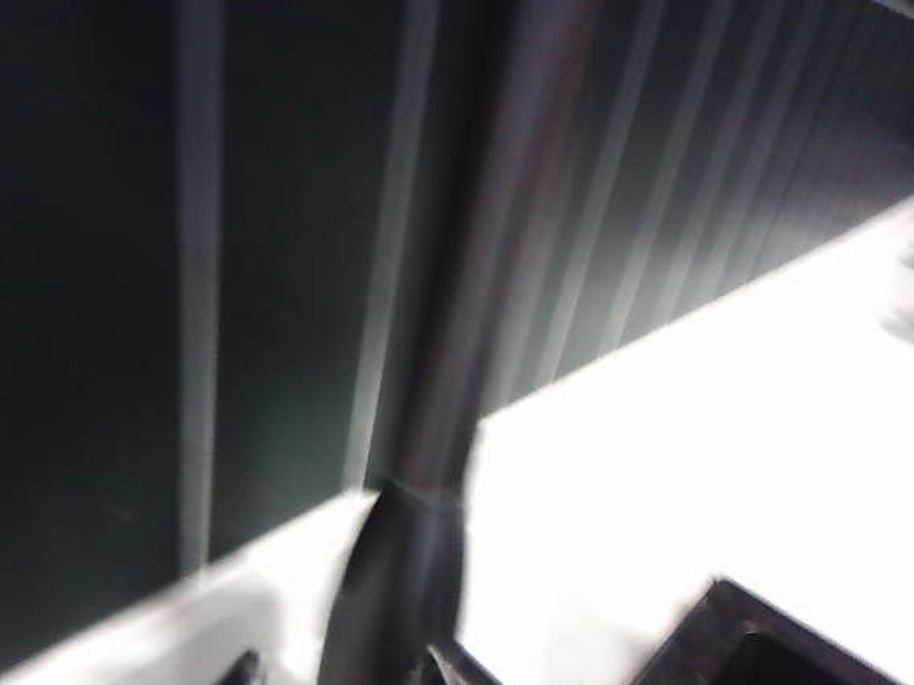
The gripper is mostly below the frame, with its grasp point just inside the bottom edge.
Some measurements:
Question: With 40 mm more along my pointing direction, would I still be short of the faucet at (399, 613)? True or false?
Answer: true

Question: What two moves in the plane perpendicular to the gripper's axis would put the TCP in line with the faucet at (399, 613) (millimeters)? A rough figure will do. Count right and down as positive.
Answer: 5, 61

